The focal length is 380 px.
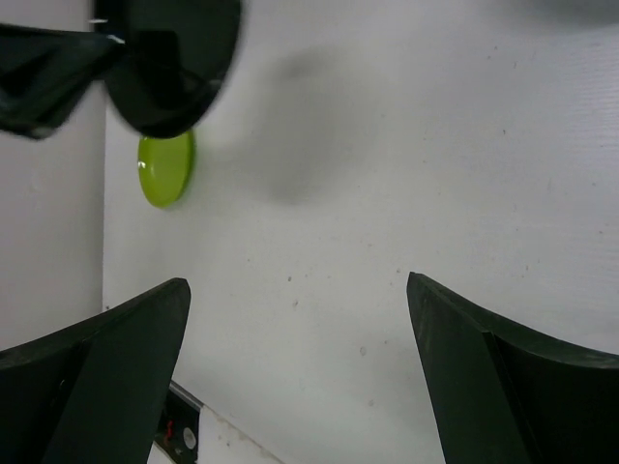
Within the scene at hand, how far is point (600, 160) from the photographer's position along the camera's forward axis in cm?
22.1

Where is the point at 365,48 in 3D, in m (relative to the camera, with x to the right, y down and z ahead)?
(0.047, -0.162, 0.330)

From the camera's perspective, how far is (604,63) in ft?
0.720

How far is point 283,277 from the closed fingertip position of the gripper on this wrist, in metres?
0.260

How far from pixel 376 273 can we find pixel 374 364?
0.264 ft

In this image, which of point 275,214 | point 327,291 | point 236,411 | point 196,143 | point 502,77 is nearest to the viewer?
point 502,77

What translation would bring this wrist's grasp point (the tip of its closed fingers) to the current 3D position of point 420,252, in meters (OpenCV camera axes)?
(0.091, -0.005, 0.152)

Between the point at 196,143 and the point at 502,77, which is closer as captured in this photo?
the point at 502,77

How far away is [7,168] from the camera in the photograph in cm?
66.6

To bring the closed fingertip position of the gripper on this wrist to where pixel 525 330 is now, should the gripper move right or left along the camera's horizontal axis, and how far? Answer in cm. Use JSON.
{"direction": "right", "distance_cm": 5.6}

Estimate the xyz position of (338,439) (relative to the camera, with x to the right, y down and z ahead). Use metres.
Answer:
(0.026, 0.195, 0.361)

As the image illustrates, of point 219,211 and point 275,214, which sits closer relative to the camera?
point 275,214

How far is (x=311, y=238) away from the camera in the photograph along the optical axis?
14.89 inches

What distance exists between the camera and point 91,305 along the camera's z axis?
784 mm

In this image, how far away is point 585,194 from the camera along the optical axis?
227mm

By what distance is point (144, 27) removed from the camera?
248mm

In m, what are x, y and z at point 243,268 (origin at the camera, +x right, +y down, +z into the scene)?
(-0.081, 0.040, 0.454)

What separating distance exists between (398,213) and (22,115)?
0.919 feet

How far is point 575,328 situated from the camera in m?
0.231

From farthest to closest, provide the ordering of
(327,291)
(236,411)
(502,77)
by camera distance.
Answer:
(236,411) > (327,291) > (502,77)

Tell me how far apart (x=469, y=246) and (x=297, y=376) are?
226 millimetres

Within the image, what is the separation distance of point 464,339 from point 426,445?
0.839 ft

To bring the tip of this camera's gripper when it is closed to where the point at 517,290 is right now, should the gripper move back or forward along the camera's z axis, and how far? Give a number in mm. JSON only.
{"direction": "forward", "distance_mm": 104}

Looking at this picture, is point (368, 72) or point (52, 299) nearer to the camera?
point (368, 72)

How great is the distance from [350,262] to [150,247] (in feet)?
1.328

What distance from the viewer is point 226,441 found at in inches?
18.94

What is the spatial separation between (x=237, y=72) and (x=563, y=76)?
0.342m
